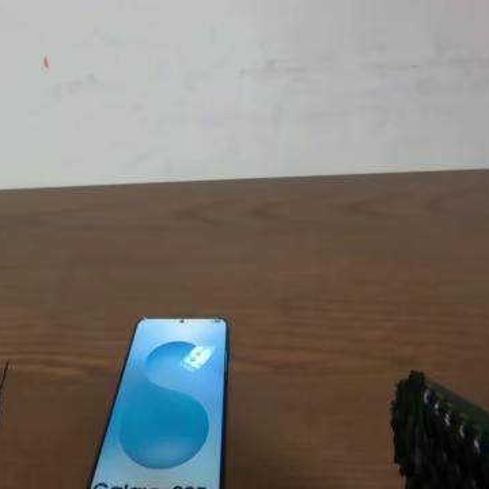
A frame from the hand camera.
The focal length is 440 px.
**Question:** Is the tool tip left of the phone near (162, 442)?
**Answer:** No

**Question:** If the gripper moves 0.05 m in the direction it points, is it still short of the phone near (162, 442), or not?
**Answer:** Yes

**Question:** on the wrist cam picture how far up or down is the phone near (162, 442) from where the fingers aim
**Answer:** Down by 0.148 m

